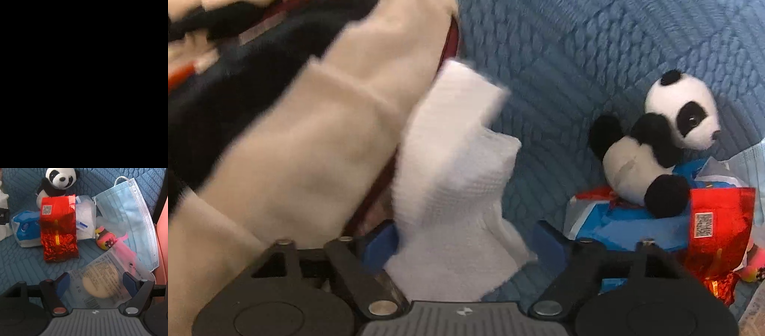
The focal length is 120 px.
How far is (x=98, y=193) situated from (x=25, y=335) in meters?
0.219

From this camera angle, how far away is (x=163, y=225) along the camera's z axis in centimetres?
16.2

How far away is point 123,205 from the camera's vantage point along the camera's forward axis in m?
0.196

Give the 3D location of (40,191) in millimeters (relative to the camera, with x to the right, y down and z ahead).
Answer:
(-83, -111, 198)

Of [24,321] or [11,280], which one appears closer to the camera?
[24,321]

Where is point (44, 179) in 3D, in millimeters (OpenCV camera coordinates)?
(-74, -127, 183)

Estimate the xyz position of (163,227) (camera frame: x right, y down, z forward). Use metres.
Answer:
(0.124, -0.038, 0.161)

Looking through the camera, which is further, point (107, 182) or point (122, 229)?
point (122, 229)

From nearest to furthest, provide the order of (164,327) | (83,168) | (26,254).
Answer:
(164,327) → (83,168) → (26,254)

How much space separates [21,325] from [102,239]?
17.5cm

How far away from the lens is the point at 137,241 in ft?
0.683

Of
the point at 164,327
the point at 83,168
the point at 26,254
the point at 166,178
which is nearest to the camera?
the point at 164,327

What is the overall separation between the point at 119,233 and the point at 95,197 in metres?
0.081

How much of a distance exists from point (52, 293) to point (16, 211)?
275 millimetres

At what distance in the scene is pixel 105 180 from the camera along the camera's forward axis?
179 mm

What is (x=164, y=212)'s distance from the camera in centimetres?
15.8

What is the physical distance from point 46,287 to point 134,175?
193 mm

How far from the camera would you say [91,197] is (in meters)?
0.211

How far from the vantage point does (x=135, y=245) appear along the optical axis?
21.4 centimetres

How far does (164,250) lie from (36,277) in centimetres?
20.2

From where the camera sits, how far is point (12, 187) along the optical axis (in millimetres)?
219

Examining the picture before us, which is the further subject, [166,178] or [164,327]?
[166,178]

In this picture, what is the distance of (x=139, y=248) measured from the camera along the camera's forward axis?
0.206 meters
